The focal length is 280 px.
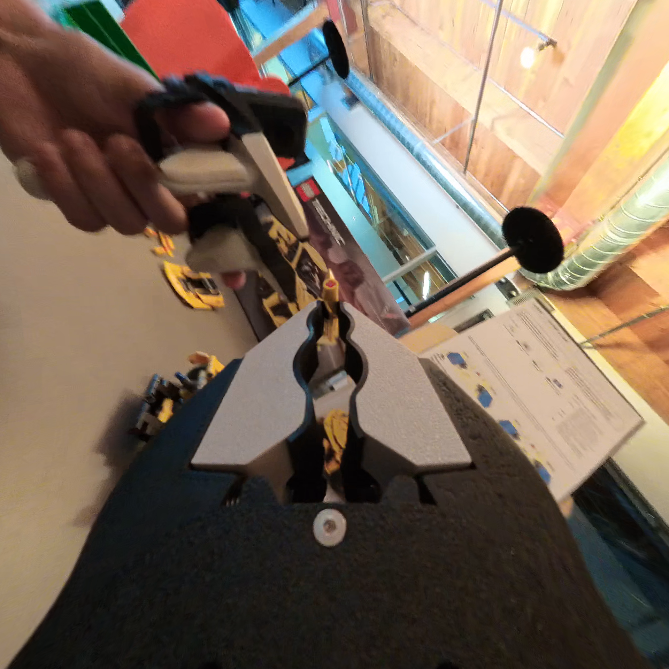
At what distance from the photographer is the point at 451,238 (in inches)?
158.54

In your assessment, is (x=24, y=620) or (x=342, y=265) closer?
(x=24, y=620)

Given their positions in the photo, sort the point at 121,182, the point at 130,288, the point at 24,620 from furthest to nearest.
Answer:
the point at 130,288 > the point at 121,182 > the point at 24,620

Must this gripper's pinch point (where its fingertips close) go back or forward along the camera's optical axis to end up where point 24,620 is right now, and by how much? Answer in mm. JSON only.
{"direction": "back", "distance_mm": 34}

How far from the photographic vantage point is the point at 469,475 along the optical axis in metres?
0.062

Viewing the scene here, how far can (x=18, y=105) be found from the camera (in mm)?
146

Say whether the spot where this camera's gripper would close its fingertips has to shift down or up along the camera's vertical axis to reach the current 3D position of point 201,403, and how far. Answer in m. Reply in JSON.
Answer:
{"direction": "down", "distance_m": 0.035}

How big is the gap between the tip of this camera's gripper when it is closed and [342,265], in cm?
40.9

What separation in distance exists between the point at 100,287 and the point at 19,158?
127 millimetres

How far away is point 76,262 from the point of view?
0.818 feet

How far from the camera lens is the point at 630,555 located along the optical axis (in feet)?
10.321

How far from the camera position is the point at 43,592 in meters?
0.127

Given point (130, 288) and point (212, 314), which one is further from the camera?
point (212, 314)

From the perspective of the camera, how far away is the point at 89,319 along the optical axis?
0.229m

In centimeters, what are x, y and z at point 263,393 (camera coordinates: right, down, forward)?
(-2.1, 1.7, 8.2)

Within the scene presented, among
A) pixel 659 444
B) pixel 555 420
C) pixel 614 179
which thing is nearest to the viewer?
pixel 555 420

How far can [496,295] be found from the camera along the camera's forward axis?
372.8 centimetres

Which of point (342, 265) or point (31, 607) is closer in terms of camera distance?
point (31, 607)

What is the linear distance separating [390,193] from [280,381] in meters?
5.202

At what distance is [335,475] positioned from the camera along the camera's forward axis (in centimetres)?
38.4

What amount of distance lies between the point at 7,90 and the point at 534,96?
3.996m

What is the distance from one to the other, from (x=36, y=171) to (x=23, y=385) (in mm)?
119

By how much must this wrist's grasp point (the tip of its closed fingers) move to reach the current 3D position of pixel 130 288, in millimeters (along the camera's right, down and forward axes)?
(-213, -33, 143)

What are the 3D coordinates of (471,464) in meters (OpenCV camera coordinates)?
(0.031, 0.030, 0.064)

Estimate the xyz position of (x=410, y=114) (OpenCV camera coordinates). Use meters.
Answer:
(1.292, -3.723, 4.741)

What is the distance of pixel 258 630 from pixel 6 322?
0.786ft

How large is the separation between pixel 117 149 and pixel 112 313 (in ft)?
0.516
